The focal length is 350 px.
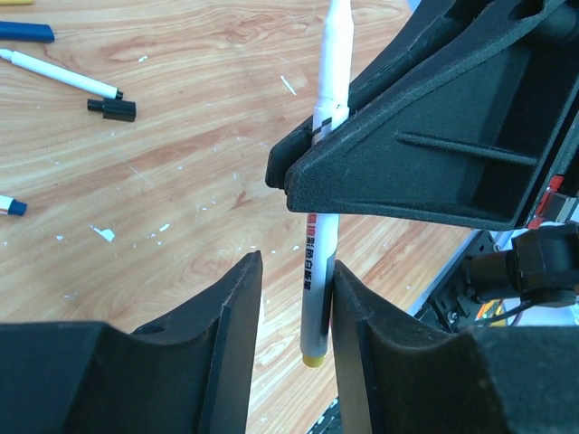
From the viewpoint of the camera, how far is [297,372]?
0.310m

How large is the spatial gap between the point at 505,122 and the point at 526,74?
0.015 m

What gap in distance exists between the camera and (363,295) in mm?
99

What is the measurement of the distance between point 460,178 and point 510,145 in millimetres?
19

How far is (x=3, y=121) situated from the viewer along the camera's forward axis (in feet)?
0.770

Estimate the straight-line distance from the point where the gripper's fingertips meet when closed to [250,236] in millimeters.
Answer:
174

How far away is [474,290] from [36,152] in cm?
49.6

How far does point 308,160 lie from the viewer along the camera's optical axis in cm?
9.3

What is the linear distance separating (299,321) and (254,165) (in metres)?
0.154

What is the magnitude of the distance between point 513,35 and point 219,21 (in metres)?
0.344

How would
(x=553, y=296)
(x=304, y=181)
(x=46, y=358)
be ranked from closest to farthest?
1. (x=46, y=358)
2. (x=304, y=181)
3. (x=553, y=296)

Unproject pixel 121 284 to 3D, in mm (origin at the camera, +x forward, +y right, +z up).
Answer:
(250, -124, -46)

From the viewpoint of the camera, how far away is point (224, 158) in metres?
0.326

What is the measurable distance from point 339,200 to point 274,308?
0.231 metres

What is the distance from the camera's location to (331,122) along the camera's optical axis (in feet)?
0.314

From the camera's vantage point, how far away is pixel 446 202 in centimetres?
12.0

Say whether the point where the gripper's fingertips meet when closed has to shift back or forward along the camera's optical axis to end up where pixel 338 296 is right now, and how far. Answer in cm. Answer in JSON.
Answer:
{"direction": "back", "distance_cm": 4.2}

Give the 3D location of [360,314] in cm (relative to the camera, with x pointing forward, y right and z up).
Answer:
(8.5, 1.6, -2.3)

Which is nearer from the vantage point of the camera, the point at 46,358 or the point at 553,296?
the point at 46,358

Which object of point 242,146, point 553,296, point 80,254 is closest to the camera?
point 80,254

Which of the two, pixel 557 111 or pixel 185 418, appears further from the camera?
pixel 557 111

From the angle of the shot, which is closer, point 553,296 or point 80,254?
point 80,254

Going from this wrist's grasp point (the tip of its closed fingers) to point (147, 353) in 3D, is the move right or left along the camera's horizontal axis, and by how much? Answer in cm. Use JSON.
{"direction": "left", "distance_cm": 1.7}

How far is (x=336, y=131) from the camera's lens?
0.096 m

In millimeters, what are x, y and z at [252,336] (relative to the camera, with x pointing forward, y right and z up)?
(124, -15, -41)

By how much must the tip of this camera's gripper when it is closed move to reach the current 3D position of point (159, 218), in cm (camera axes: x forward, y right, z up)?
(12.8, -10.6, 2.0)

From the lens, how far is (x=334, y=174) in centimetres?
9.6
